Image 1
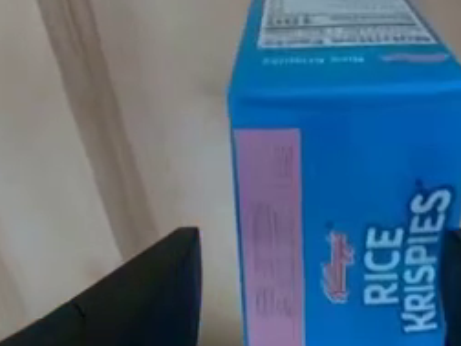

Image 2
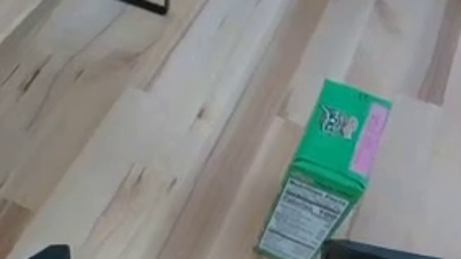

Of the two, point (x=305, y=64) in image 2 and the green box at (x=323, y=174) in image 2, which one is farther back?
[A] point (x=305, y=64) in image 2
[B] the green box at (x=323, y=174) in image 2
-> A
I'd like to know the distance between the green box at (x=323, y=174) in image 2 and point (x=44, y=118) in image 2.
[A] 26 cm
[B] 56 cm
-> A
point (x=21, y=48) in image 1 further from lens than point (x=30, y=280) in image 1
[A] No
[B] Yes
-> A
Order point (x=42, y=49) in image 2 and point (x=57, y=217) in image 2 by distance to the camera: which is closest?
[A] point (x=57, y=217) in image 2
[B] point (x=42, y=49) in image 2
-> A
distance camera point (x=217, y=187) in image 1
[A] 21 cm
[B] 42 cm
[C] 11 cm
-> A
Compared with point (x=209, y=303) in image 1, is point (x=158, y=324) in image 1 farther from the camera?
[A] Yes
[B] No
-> B
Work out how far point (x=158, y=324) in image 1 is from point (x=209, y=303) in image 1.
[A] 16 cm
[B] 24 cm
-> A
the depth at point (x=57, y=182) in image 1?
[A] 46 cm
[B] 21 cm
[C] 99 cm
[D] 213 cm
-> B
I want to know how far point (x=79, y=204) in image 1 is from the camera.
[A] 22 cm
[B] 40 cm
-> A
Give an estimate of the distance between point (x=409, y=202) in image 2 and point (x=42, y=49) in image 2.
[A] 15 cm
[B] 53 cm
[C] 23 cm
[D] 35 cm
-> D
